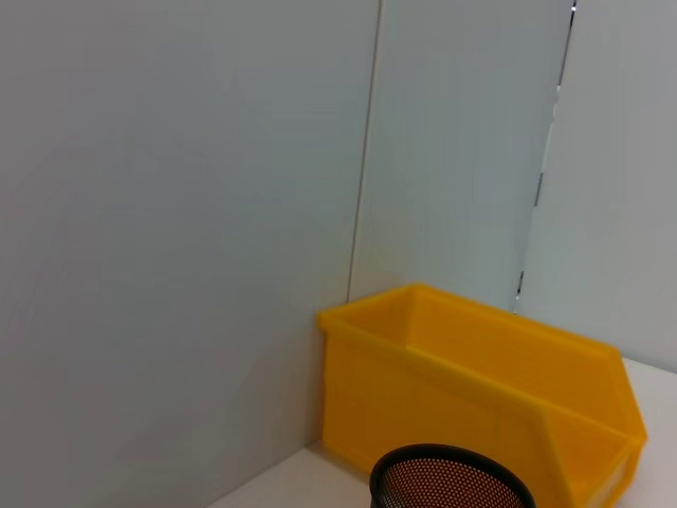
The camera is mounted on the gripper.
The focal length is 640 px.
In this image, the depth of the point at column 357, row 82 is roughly 471 mm.
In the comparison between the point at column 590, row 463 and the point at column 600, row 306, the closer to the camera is the point at column 590, row 463.
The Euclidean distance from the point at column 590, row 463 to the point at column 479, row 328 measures 132 mm.
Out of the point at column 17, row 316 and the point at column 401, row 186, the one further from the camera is the point at column 401, row 186.
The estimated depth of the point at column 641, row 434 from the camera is 482 mm.
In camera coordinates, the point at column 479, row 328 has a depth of 553 mm.
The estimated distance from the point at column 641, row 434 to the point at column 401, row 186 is 267 mm.
